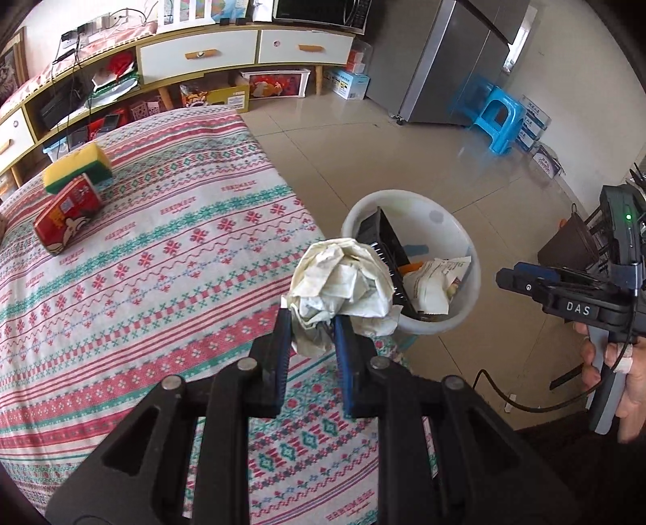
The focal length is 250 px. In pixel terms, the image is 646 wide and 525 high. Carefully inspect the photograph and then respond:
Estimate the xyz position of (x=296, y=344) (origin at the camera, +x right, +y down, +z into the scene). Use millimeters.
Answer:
(-7, 43, 111)

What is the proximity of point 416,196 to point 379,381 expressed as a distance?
0.293 metres

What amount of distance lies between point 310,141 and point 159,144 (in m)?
0.686

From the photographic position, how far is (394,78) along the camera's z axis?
98.5 centimetres

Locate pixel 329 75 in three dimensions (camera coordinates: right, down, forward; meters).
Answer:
(0.101, -1.041, 1.173)

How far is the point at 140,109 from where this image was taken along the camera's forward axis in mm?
742

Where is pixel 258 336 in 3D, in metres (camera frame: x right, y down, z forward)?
(-0.040, 0.061, 0.175)

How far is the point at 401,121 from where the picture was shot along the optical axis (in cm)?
110.5

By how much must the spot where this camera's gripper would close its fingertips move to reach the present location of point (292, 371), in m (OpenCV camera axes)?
(-0.014, 0.050, 0.035)

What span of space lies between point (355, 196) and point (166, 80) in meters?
0.861

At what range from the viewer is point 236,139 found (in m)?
0.309

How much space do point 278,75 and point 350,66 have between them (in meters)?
0.419

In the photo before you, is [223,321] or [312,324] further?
[223,321]

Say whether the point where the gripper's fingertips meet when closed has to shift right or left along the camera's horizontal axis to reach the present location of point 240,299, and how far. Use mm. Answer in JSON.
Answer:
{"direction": "left", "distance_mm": 57}

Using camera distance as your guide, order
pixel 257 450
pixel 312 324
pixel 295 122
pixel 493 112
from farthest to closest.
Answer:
1. pixel 493 112
2. pixel 295 122
3. pixel 257 450
4. pixel 312 324

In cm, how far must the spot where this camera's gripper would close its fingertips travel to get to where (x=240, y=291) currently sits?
8.4

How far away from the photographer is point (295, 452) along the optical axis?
13.1 centimetres

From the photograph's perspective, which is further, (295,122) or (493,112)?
(493,112)

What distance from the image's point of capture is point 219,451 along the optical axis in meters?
0.039

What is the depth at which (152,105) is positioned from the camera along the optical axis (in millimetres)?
759

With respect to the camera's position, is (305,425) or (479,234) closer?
(305,425)

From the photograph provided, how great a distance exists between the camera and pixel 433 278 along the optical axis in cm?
24.8

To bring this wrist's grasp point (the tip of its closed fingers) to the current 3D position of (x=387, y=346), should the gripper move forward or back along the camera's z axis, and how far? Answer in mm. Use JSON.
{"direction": "forward", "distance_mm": 64}

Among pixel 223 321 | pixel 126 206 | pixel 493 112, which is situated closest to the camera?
pixel 223 321

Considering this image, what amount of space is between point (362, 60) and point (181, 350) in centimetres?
147.7

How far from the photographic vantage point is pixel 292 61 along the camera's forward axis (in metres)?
0.870

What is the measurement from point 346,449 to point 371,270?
0.136 m
